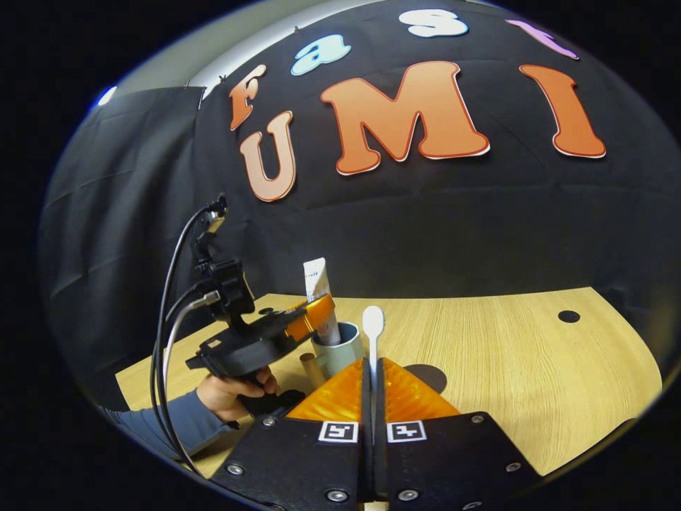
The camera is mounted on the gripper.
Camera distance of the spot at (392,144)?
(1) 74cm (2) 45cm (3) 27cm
(2) 45cm
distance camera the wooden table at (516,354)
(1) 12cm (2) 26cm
(2) 26cm
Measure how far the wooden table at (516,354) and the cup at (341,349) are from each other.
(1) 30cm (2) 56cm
(1) 30cm
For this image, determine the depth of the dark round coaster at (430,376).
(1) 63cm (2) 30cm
(2) 30cm
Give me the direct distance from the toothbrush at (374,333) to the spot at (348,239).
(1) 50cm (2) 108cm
(1) 50cm
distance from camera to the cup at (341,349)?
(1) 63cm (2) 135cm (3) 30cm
(3) 30cm
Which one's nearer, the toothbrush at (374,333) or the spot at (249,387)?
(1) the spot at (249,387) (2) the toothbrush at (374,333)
(2) the toothbrush at (374,333)
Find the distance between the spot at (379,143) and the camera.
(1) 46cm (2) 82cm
(1) 46cm
